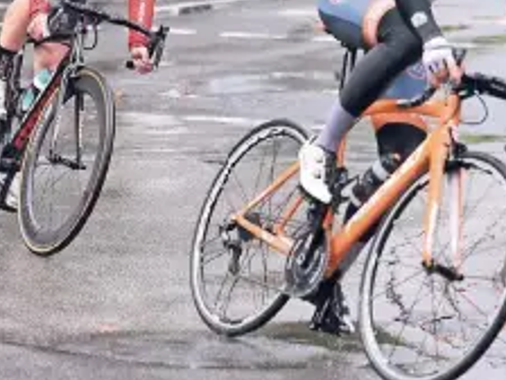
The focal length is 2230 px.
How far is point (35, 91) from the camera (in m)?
10.078
